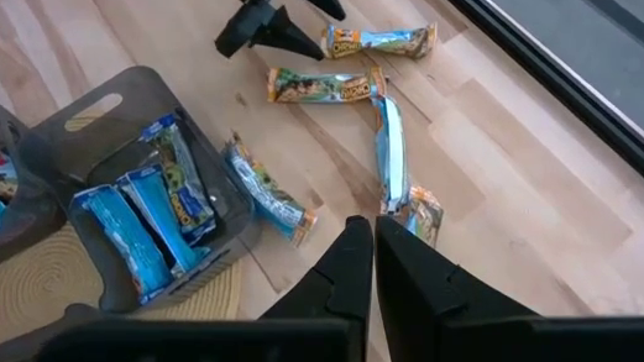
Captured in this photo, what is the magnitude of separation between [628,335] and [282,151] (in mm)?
403

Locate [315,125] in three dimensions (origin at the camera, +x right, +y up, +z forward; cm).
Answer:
(-0.6, 6.0, 43.6)

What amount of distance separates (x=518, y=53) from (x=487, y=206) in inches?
7.23

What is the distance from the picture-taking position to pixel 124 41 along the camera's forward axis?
495mm

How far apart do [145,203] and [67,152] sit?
0.308 feet

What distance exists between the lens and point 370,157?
0.419 metres

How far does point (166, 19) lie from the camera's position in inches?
19.73

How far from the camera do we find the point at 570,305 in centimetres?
35.4

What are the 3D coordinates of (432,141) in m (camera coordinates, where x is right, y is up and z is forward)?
(0.116, 0.042, 0.419)

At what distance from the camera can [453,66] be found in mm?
447

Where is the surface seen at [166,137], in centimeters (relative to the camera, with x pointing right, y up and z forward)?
(-15.6, 4.4, 41.3)

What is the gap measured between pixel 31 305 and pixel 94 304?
62mm

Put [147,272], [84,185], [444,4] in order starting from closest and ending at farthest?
[147,272], [84,185], [444,4]

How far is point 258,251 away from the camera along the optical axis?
0.395 metres

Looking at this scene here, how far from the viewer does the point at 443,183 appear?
403 millimetres

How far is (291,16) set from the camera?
0.489 meters

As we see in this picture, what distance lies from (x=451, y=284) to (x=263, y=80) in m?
0.423

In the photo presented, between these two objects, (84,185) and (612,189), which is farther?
(84,185)

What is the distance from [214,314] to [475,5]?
1.428 ft

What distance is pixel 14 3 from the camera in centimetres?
52.9

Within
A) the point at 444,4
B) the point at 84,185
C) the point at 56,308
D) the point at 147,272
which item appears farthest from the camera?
the point at 444,4

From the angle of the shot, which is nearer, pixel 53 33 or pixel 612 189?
pixel 612 189
